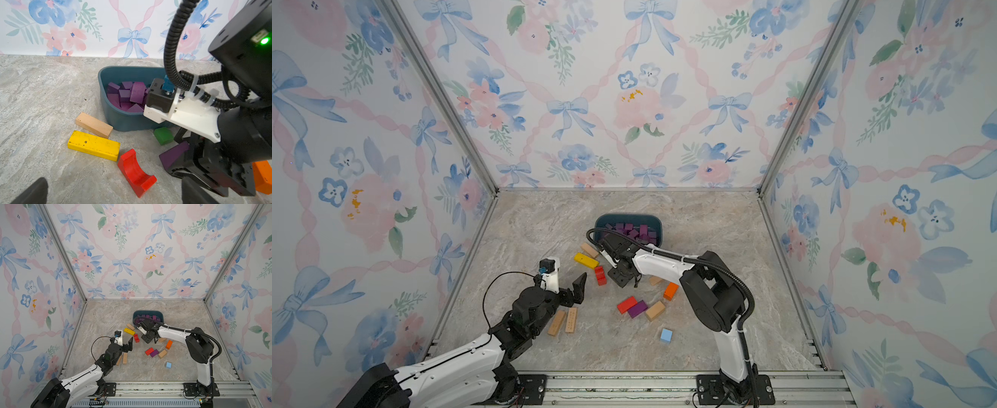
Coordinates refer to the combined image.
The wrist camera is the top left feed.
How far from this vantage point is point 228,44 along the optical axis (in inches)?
4.09

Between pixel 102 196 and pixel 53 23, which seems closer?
pixel 102 196

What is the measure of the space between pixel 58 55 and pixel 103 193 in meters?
0.46

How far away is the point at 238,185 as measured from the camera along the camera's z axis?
0.531 feet

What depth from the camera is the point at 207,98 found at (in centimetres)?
15.3

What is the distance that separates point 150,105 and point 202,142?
0.07 metres

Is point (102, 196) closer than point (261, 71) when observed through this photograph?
No

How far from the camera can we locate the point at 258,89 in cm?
11.7

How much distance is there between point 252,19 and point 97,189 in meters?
0.24

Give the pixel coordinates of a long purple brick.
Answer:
(174,155)

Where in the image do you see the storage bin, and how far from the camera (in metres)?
(112, 115), 0.256 metres

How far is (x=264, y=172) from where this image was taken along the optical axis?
0.923 feet

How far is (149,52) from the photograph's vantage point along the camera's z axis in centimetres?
63.6

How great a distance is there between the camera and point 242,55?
10.5cm

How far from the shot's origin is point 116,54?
572mm

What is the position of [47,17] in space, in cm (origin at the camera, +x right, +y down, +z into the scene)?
(-27.8, -24.9, 39.7)

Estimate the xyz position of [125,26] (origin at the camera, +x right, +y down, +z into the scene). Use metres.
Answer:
(-0.045, -0.265, 0.522)

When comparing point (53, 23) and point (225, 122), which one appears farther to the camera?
point (53, 23)

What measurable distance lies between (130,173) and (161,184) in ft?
0.19
